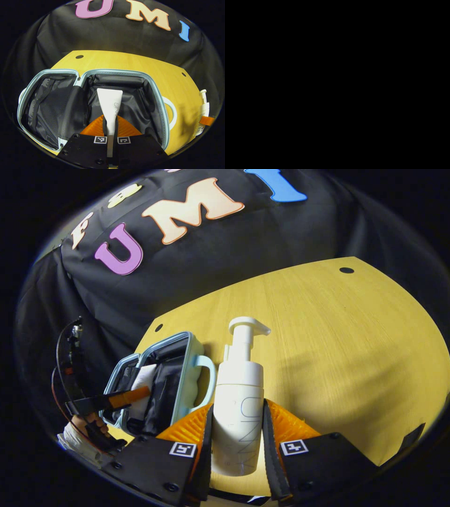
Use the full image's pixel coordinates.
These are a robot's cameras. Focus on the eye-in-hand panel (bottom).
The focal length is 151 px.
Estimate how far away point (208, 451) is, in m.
0.068
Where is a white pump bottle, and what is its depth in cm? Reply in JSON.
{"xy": [239, 395], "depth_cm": 11.5}
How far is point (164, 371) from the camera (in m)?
0.431
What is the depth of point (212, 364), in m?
0.310
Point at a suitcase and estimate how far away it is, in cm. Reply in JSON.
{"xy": [188, 366], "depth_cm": 32.4}
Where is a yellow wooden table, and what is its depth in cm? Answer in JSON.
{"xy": [336, 342], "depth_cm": 26.2}
